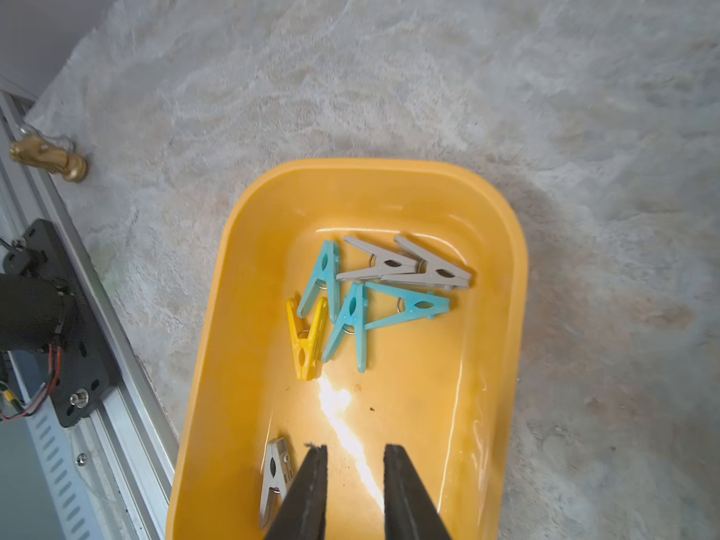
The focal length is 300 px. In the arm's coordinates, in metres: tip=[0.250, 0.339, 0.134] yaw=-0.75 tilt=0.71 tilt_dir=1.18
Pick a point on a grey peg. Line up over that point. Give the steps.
Grey peg: at (393, 263)
Spot straight below the gripper: (405, 400)
Error right in the picture ≈ -0.005 m
Error up in the picture ≈ 0.084 m
Picture right, in the arm's axes = (cos(yaw), sin(yaw)) = (cos(-0.75), sin(-0.75)) = (0.732, -0.682)
Picture up, in the arm's axes = (-sin(yaw), cos(yaw)) = (0.682, 0.732)
Move = error right · picture right + error up · picture up = -0.005 · (0.732, -0.682) + 0.084 · (0.682, 0.732) = (0.054, 0.065) m
Target = tip + move = (0.250, 0.339) + (0.054, 0.065) = (0.304, 0.404) m
Length of the move = √(0.054² + 0.065²) = 0.085 m
Already lined up (within 0.02 m)? 0.085 ≥ 0.02, so no
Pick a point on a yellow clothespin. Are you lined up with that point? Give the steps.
Yellow clothespin: at (306, 345)
Spot straight below the gripper: (405, 400)
Error right in the picture ≈ -0.067 m
Error up in the picture ≈ 0.033 m
Picture right, in the arm's axes = (cos(yaw), sin(yaw)) = (cos(-0.75), sin(-0.75)) = (0.732, -0.682)
Picture up, in the arm's axes = (-sin(yaw), cos(yaw)) = (0.682, 0.732)
Move = error right · picture right + error up · picture up = -0.067 · (0.732, -0.682) + 0.033 · (0.682, 0.732) = (-0.027, 0.070) m
Target = tip + move = (0.250, 0.339) + (-0.027, 0.070) = (0.223, 0.409) m
Length of the move = √((-0.027)² + 0.070²) = 0.075 m
Lined up (within 0.02 m)? 0.075 ≥ 0.02, so no
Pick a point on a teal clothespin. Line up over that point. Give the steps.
Teal clothespin: at (327, 263)
Spot straight below the gripper: (405, 400)
Error right in the picture ≈ -0.051 m
Error up in the picture ≈ 0.086 m
Picture right, in the arm's axes = (cos(yaw), sin(yaw)) = (cos(-0.75), sin(-0.75)) = (0.732, -0.682)
Picture up, in the arm's axes = (-sin(yaw), cos(yaw)) = (0.682, 0.732)
Move = error right · picture right + error up · picture up = -0.051 · (0.732, -0.682) + 0.086 · (0.682, 0.732) = (0.021, 0.098) m
Target = tip + move = (0.250, 0.339) + (0.021, 0.098) = (0.271, 0.437) m
Length of the move = √(0.021² + 0.098²) = 0.100 m
Already lined up (within 0.02 m)? 0.100 ≥ 0.02, so no
